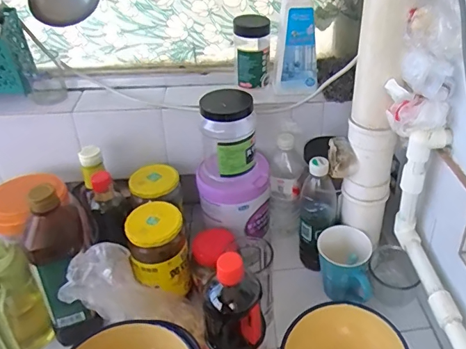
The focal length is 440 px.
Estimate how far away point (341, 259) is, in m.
0.69
